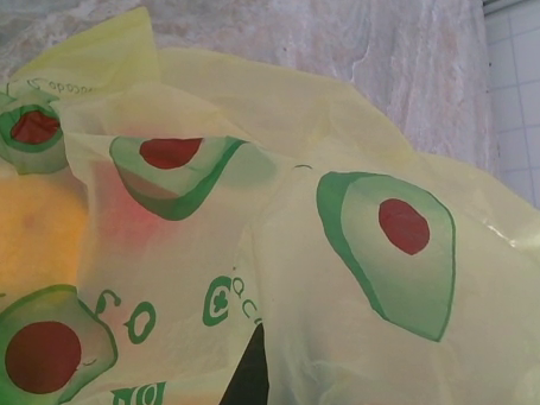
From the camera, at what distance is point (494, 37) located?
79.5cm

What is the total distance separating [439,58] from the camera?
0.615 meters

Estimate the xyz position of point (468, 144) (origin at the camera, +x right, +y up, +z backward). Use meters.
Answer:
(0.281, 0.083, -0.653)

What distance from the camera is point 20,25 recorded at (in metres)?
0.249

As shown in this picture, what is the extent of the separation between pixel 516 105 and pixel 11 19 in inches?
30.14

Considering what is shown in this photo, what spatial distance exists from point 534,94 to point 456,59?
194 millimetres

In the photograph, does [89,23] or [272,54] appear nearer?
[89,23]

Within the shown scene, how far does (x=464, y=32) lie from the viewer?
2.259ft

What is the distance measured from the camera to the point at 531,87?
2.476 ft

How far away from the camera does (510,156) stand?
0.771 meters

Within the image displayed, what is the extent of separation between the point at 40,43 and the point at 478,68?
0.656 meters

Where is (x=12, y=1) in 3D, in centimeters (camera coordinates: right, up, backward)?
(-13.9, 10.8, -24.6)

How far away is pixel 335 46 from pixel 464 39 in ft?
1.119

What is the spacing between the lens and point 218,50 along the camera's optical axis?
0.346 meters

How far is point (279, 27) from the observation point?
1.301ft

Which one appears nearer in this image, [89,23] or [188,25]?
[89,23]

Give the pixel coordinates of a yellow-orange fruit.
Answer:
(16, 232)

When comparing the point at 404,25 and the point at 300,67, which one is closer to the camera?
the point at 300,67

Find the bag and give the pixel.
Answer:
(370,374)
